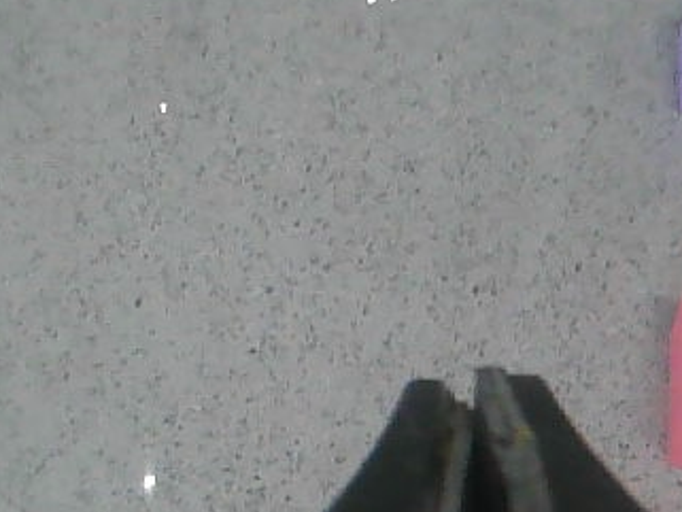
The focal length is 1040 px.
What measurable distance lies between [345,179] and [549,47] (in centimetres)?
14.1

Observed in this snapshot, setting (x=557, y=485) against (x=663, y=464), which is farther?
(x=663, y=464)

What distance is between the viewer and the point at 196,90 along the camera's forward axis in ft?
1.588

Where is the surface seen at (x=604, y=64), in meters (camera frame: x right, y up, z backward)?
(0.130, 0.095, -0.504)

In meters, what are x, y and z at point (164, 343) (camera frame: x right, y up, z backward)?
(-0.063, -0.031, -0.390)

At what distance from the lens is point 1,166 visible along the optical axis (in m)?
0.449

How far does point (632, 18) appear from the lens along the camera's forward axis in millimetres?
530

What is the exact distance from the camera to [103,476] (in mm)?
355

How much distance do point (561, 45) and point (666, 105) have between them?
2.50 inches

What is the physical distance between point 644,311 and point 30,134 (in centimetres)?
26.7

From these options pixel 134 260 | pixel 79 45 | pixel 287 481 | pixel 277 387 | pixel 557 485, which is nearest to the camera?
pixel 557 485

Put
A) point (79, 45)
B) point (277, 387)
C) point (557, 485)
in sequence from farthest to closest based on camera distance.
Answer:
point (79, 45) → point (277, 387) → point (557, 485)

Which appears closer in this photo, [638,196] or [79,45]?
[638,196]

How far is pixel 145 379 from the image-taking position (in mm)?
380

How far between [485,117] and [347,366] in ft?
0.502

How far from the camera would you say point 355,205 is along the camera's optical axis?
436mm

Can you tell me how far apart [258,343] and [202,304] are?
0.028 metres

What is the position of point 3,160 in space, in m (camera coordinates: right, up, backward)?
(-0.138, 0.040, -0.452)

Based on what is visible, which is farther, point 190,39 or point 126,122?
point 190,39

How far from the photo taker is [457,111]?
47.7 centimetres

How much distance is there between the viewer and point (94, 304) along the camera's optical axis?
1.318 feet

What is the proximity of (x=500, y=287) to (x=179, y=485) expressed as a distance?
0.141 meters

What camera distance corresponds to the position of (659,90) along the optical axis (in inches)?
19.31
